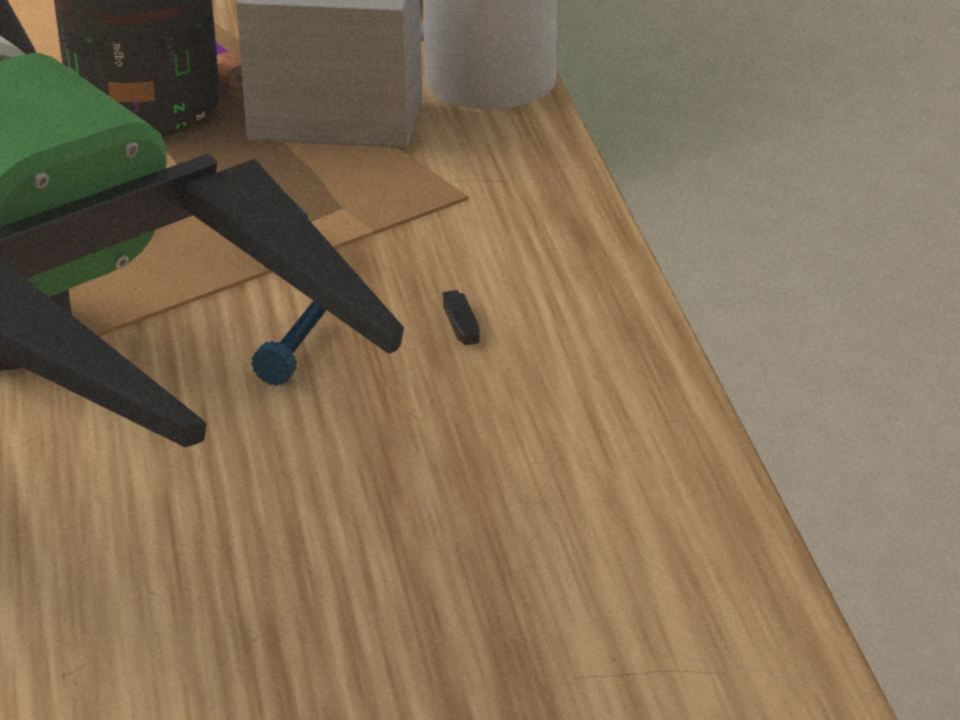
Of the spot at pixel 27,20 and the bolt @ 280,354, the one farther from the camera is the spot at pixel 27,20.
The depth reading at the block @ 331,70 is 43.8 in.
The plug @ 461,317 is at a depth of 38.9 in.
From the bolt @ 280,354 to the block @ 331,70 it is 8.7 in.
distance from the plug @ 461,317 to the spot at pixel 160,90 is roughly 9.5 in
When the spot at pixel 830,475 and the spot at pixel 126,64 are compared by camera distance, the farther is the spot at pixel 830,475.
